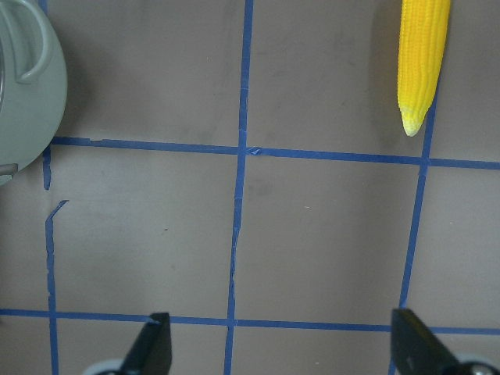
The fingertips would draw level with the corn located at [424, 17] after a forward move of 26.1 cm.
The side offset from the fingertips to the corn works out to 17.5 cm right.
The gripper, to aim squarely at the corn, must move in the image up.
